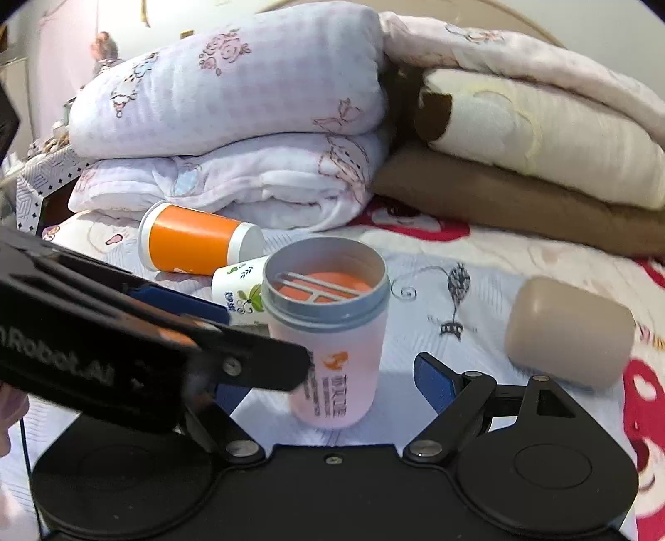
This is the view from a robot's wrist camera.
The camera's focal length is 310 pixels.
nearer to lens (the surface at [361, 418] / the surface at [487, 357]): The surface at [361, 418]
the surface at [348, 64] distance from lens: 30.3 cm
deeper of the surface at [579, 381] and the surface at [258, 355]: The surface at [579, 381]
